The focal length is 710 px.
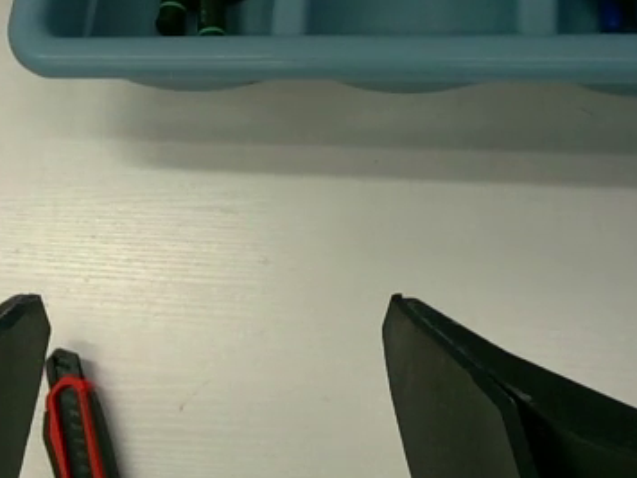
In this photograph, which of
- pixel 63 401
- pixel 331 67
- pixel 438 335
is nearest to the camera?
pixel 438 335

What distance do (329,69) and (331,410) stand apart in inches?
6.59

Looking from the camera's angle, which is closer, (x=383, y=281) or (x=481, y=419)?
(x=481, y=419)

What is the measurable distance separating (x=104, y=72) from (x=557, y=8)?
220mm

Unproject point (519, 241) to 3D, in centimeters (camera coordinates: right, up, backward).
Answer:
(10.0, -0.1, -37.7)

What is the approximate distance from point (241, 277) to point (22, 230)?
13.6cm

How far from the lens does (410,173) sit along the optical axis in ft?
1.279

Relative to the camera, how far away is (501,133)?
0.392 m

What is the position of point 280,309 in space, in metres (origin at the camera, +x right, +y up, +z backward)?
(-0.021, -0.037, -0.376)

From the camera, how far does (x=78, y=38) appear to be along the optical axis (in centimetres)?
35.9

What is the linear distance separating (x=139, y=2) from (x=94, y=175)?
10.8 cm

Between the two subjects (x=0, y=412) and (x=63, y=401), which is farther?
(x=63, y=401)

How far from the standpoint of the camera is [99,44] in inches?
12.66

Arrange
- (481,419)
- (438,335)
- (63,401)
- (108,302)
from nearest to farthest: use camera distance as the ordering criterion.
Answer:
(481,419)
(438,335)
(63,401)
(108,302)

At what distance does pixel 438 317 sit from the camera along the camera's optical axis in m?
0.132

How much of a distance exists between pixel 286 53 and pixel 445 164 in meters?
0.120

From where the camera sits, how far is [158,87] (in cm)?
41.0

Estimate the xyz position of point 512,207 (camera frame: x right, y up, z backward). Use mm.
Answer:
(98, 17, -381)

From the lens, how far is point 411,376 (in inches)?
5.21

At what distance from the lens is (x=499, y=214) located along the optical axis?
381mm

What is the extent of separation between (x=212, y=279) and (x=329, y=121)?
4.33 inches

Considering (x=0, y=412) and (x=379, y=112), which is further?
(x=379, y=112)

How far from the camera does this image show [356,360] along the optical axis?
1.205 feet
